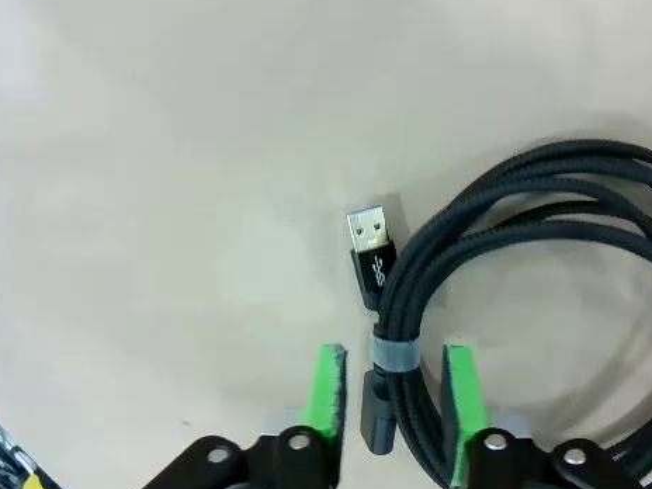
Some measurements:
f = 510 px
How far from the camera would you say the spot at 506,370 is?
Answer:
I'd estimate 17.6 cm.
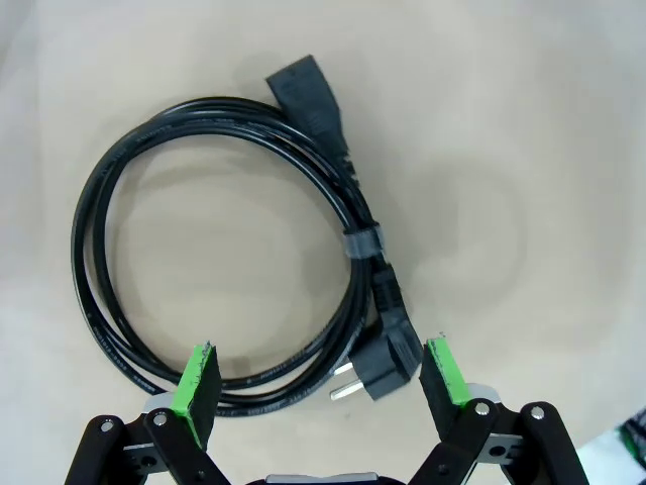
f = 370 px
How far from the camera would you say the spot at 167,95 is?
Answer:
I'd estimate 15.5 cm.
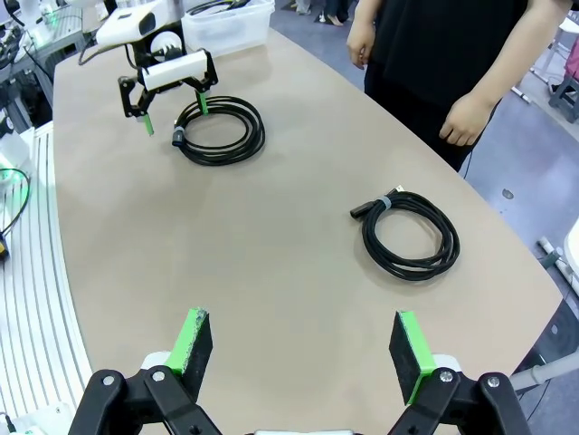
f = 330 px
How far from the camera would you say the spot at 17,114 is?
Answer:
I'd estimate 142.4 cm.
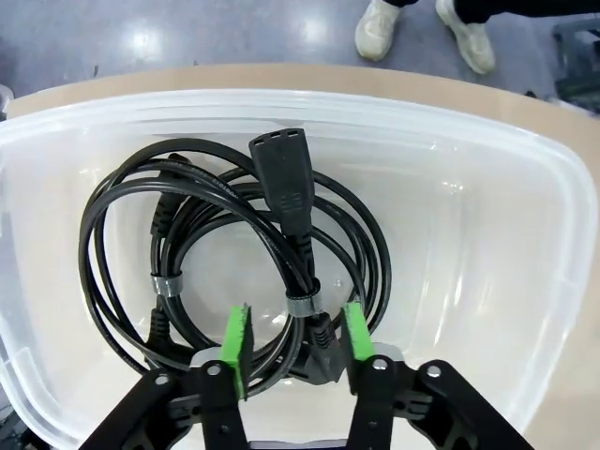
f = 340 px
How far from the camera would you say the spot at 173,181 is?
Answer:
I'd estimate 15.0 cm.
